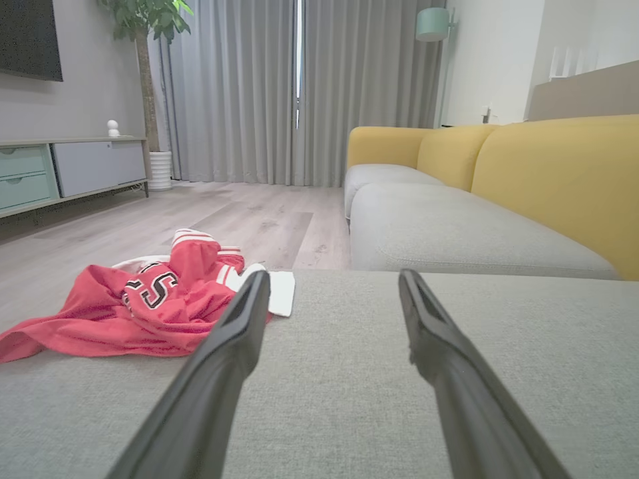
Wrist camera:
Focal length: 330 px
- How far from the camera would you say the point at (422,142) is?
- 269 cm
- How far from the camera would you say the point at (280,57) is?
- 349 cm
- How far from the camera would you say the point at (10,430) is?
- 22 cm
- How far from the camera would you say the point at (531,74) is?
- 168 cm
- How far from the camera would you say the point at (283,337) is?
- 32 cm
